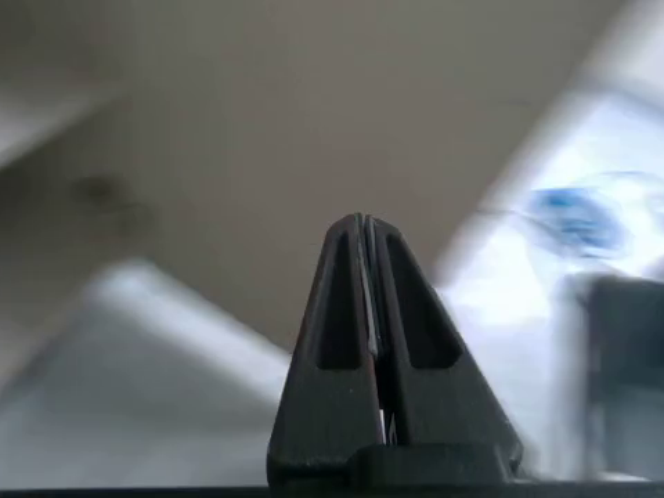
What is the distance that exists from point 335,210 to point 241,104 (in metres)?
0.16

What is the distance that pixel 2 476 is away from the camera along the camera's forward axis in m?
0.54

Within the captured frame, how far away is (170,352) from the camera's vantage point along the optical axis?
0.73 meters

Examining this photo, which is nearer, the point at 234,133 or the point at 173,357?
the point at 234,133

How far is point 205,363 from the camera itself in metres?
0.75

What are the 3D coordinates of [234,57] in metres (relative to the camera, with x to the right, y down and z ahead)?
(-0.096, -0.188, 0.442)

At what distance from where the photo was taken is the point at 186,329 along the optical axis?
0.76 m

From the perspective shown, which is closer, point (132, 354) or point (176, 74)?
point (176, 74)

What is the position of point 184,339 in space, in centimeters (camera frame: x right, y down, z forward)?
(-24.7, 15.2, 75.0)

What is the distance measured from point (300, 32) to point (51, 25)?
0.890ft

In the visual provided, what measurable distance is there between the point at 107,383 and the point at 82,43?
45.9 cm

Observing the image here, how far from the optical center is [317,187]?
531mm

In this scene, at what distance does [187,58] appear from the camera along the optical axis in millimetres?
452

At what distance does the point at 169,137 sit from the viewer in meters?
0.52

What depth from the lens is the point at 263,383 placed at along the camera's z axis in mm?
767

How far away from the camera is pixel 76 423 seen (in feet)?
2.00

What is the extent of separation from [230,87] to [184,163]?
0.412ft

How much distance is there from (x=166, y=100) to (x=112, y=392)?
43.2cm

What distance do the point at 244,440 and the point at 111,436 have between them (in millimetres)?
192

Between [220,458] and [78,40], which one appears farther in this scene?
[220,458]

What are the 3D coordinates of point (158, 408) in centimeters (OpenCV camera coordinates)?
(-26.4, 24.3, 67.6)
